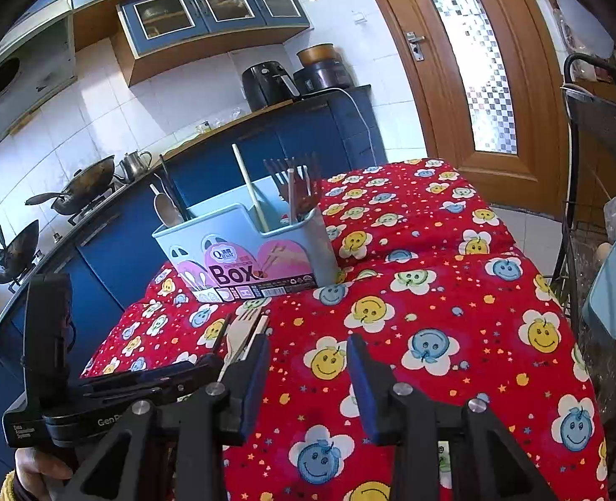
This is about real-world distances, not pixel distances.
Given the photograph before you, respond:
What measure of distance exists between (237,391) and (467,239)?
0.260m

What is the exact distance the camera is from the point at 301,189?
189mm

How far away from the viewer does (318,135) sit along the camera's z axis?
3.733 feet

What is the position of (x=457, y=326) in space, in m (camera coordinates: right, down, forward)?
(0.107, 0.051, 0.155)

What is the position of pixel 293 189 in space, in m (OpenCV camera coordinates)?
(-0.010, -0.045, 0.186)

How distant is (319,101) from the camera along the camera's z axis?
1.095m

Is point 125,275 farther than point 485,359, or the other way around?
point 125,275

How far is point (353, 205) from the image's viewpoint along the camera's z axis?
375 mm

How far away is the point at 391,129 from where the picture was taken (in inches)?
55.32

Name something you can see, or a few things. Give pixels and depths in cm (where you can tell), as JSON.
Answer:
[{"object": "wooden fork", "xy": [241, 333], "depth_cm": 22.2}, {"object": "wooden door", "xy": [465, 69]}]

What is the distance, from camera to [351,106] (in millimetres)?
1250

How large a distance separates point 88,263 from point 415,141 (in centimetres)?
166.9

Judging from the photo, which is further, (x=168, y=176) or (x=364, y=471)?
(x=168, y=176)

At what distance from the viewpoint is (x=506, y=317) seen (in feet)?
0.460

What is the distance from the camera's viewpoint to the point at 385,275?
0.739 ft

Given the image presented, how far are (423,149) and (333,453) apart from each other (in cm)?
158.2

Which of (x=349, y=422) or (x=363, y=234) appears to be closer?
(x=349, y=422)

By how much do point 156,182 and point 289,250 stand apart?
69.5cm
